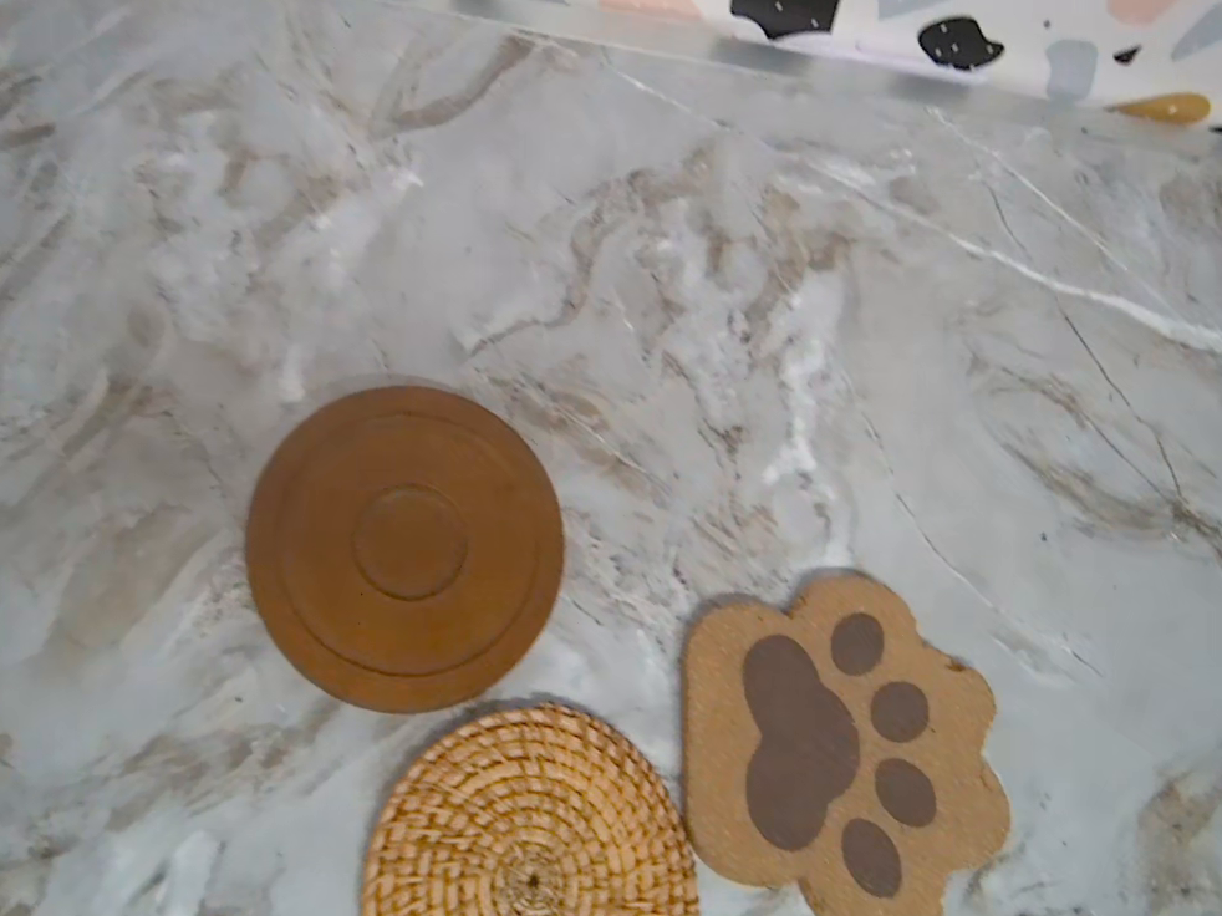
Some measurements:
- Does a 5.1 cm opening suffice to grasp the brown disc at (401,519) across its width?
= No.
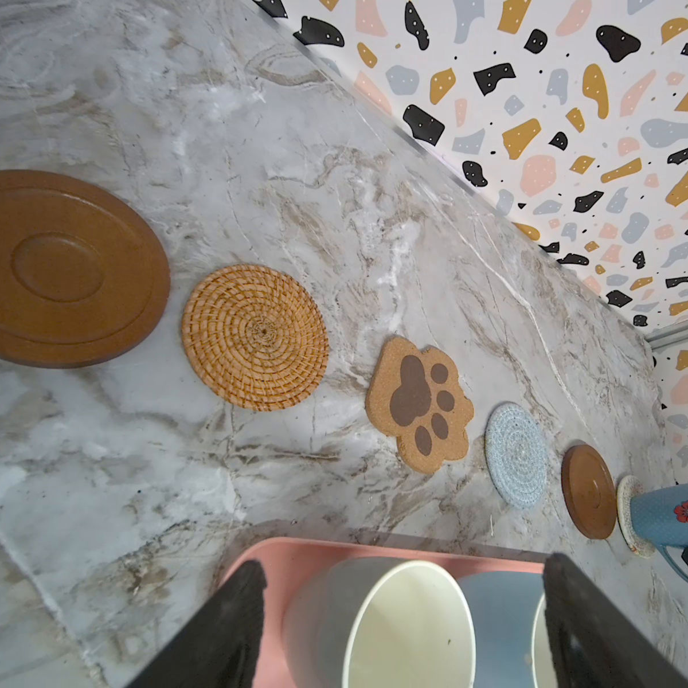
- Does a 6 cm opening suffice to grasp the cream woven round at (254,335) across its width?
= No.
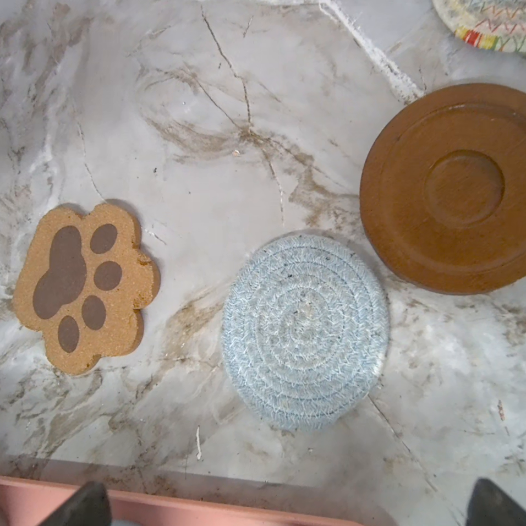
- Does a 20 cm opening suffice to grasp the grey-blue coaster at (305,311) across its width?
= Yes.
